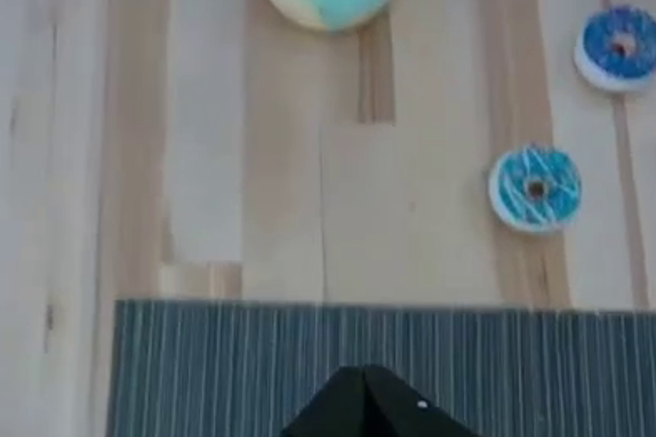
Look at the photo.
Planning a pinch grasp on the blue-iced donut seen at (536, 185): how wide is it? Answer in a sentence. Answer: The real width of the blue-iced donut seen at (536, 185) is roughly 1.9 in.
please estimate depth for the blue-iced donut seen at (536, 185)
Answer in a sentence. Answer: Measured from the camera, the blue-iced donut seen at (536, 185) is 11.2 in away.
